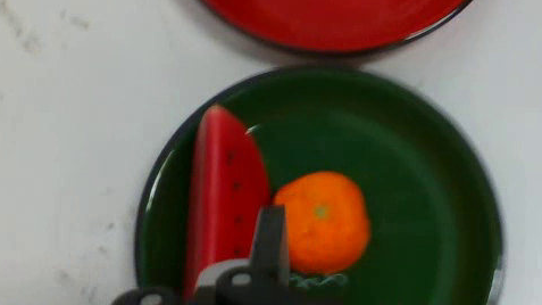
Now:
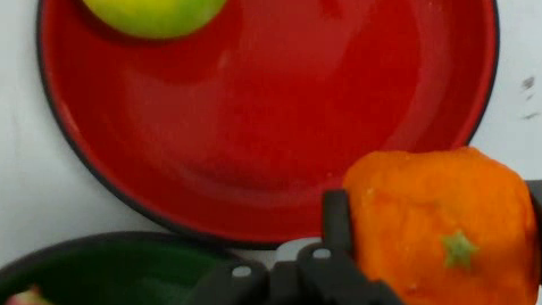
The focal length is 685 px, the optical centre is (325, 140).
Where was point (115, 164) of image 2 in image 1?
[247, 22]
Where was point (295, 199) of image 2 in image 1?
[384, 24]
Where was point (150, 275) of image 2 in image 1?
[292, 98]
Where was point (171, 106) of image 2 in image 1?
out of view
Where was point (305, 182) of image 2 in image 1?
[387, 11]
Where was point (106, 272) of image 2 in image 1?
[260, 102]
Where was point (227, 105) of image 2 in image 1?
out of view
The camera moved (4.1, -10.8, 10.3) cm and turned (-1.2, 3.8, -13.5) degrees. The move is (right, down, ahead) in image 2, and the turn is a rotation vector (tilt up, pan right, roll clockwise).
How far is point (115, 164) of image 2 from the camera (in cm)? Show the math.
Match in image 1: (247, 22)
Lens distortion: small
Corrected for the turn = (247, 22) rotated by (1.2, -3.8, 13.5) degrees = (232, -14)
Disparity in y = -14 - 164 = -178 px
Pixels from centre = -14 - 140 = -154 px
Depth = (focal length × move down - pixels from centre × move ahead) / disparity = (685 × (-10.8) - (-154) × 10.3) / (-178) = (-7398 - (-1586.2)) / (-178) = -5811.8 / (-178) = 32.7 cm
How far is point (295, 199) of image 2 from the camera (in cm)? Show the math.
Match in image 1: (384, 24)
Lens distortion: small
Corrected for the turn = (384, 24) rotated by (1.2, -3.8, 13.5) degrees = (366, 22)
Disparity in y = 22 - 199 = -177 px
Pixels from centre = 22 - 140 = -118 px
Depth = (focal length × move down - pixels from centre × move ahead) / disparity = (685 × (-10.8) - (-118) × 10.3) / (-177) = (-7398 - (-1215.4)) / (-177) = -6182.6 / (-177) = 34.9 cm
